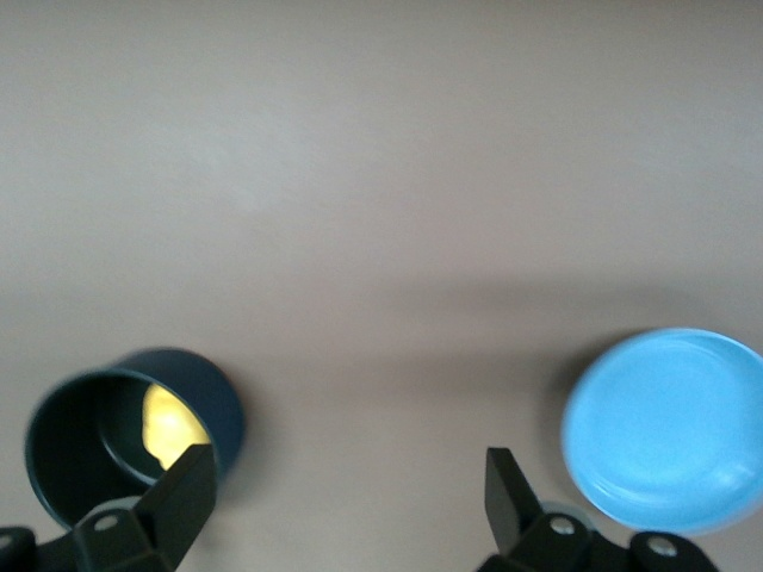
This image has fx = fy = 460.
[request] lateral offset of the pot at x=212, y=393 from the gripper fingers in centimetres? Number only. Count right as positive.
[reply] -14.4
[request] What's the approach distance from the fingertips to the pot at x=212, y=393 in centimetres? Number only.
[reply] 25.3
